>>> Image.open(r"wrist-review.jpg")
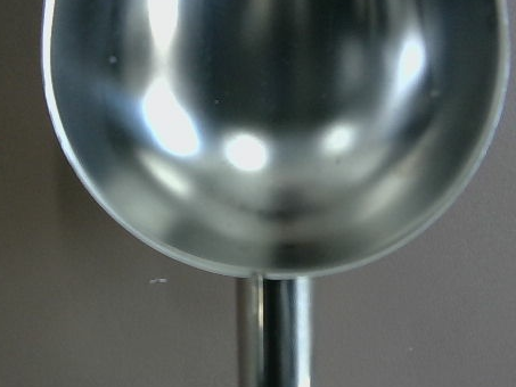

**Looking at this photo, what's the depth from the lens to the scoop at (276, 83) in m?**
0.132 m

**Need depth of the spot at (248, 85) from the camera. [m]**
0.131 m

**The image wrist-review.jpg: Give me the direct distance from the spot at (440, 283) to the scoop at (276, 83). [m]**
0.108 m

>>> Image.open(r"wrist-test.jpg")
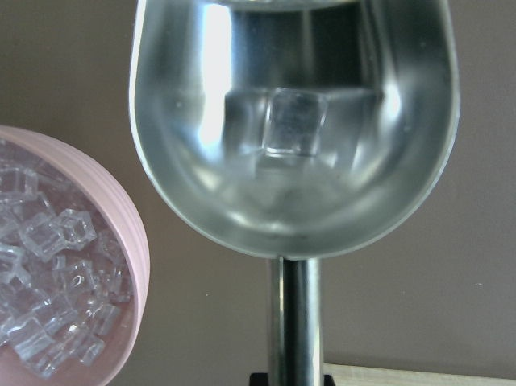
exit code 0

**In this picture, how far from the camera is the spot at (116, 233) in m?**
0.209 m

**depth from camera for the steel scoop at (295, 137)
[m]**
0.118 m

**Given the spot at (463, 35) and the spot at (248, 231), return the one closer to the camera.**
The spot at (248, 231)

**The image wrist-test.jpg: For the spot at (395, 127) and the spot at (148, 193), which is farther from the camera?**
The spot at (148, 193)

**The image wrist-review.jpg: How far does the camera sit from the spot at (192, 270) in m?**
0.183 m

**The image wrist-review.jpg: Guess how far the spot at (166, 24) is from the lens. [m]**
0.128 m

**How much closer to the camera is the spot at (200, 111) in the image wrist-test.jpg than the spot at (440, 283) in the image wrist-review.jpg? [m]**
0.085 m

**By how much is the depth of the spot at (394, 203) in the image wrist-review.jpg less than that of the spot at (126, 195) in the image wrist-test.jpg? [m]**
0.139 m

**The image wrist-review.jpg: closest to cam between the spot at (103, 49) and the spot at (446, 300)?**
The spot at (103, 49)

